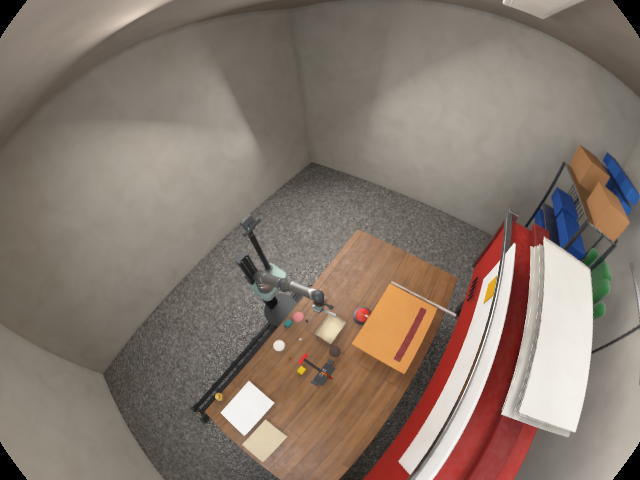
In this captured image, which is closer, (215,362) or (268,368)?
(268,368)

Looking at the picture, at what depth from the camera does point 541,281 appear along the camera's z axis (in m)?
0.83

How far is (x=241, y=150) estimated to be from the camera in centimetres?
321.2

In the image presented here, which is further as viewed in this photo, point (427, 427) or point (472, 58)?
point (472, 58)

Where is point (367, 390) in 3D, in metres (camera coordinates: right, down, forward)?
(0.360, 1.141, 1.445)

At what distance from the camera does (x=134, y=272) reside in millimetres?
2425

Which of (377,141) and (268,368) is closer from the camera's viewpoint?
(268,368)

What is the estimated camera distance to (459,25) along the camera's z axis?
1.43m

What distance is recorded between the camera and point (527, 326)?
29.51 inches

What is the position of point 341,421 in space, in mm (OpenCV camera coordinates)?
(159, 1343, 1310)

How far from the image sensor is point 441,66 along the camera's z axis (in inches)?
78.21

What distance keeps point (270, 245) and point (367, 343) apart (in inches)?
91.49

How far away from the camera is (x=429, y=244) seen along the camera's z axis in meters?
3.22

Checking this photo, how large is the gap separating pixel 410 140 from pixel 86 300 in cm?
522.4

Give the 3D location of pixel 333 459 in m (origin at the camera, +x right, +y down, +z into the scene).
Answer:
(0.099, 1.602, 1.114)

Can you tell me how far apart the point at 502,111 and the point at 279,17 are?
346.8 centimetres

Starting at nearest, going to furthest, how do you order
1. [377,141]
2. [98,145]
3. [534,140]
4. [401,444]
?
[401,444]
[98,145]
[534,140]
[377,141]

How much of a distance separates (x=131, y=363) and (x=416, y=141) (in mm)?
5623

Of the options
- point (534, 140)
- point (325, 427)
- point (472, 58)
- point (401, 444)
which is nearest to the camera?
point (401, 444)

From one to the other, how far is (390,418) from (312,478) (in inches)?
46.87

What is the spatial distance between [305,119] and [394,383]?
4400 millimetres

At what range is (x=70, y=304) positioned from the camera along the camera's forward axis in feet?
5.18

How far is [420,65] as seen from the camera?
2.15 m
